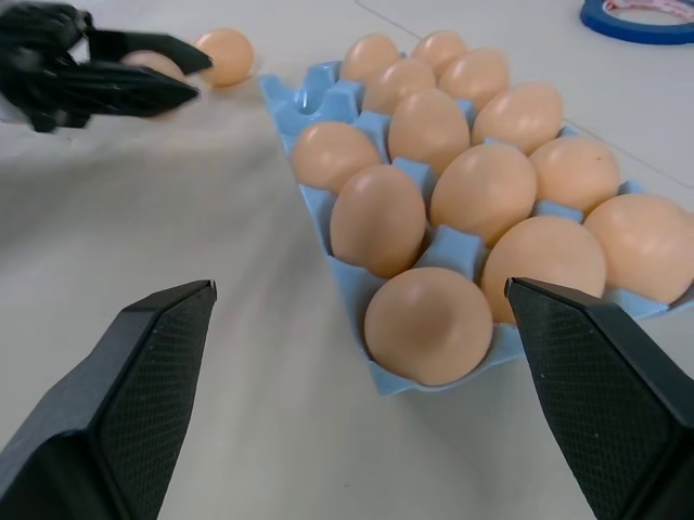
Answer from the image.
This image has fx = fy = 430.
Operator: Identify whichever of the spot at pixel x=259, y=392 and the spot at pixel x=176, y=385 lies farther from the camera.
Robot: spot at pixel x=259, y=392
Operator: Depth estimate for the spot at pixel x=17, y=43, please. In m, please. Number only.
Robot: 0.217
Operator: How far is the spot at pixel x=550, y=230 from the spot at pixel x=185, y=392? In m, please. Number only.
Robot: 0.128
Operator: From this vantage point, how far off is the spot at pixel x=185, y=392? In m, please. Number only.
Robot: 0.083
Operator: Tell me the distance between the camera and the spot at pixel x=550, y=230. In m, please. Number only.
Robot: 0.149
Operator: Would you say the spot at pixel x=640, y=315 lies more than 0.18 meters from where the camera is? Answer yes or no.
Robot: No
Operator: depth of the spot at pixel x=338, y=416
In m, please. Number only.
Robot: 0.154
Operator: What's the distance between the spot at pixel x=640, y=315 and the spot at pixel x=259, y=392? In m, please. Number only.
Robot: 0.138
